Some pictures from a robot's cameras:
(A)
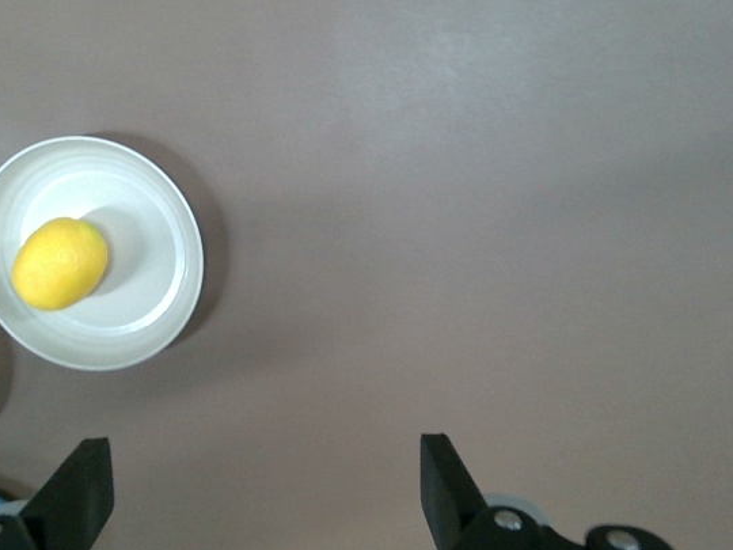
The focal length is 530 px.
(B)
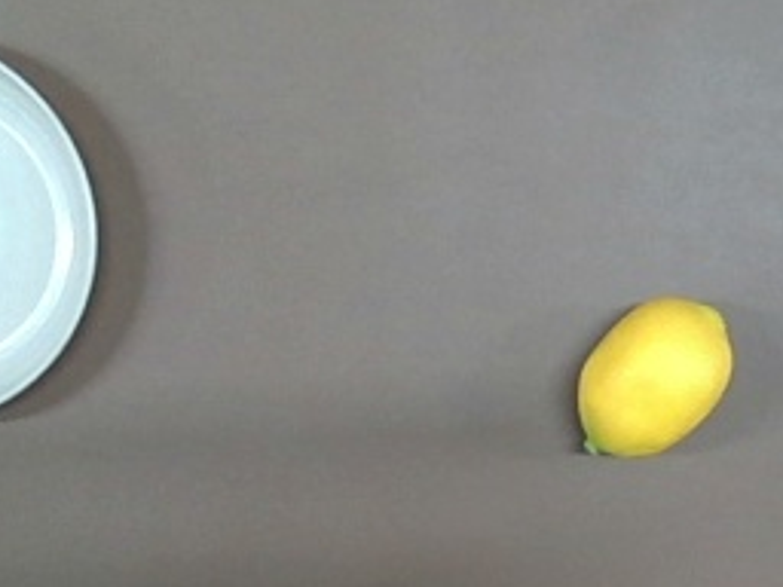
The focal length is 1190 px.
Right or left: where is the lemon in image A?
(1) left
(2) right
(1) left

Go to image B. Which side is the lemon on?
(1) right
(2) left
(1) right

